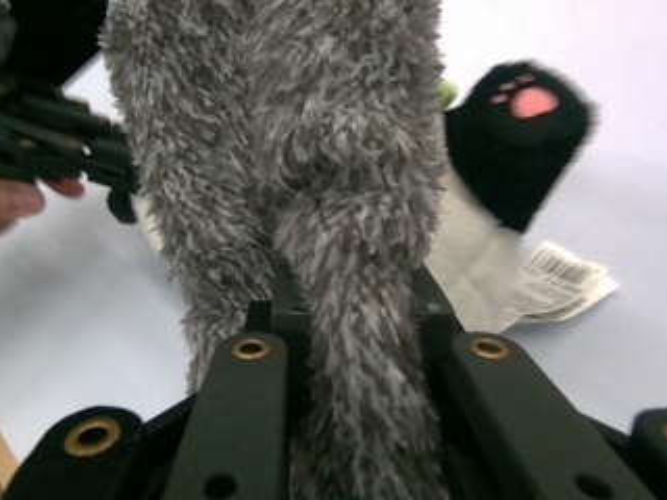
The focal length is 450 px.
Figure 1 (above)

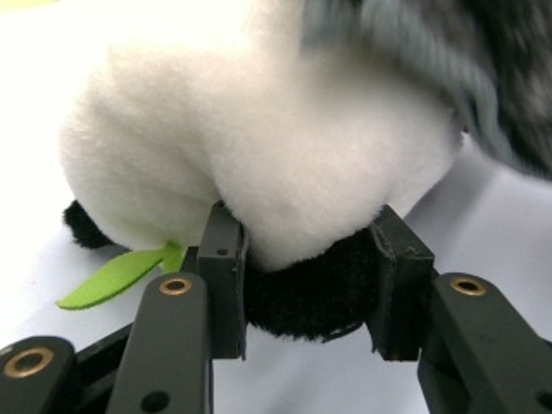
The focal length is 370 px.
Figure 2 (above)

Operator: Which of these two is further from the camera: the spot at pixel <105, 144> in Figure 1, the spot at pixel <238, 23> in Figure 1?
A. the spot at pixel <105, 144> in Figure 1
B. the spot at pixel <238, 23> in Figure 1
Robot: A. the spot at pixel <105, 144> in Figure 1
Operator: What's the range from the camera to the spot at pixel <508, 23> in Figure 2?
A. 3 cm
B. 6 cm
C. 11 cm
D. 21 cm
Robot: C. 11 cm
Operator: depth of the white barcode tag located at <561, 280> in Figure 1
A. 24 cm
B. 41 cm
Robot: A. 24 cm
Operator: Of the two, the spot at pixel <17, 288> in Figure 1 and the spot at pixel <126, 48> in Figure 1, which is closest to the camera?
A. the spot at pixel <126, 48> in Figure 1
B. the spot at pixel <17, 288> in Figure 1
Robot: A. the spot at pixel <126, 48> in Figure 1
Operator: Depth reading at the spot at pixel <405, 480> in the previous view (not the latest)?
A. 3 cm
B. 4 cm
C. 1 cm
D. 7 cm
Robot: D. 7 cm
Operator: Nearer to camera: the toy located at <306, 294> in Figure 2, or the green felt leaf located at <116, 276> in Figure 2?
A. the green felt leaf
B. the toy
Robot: B. the toy
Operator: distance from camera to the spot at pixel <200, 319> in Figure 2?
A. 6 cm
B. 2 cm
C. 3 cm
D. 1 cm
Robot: A. 6 cm
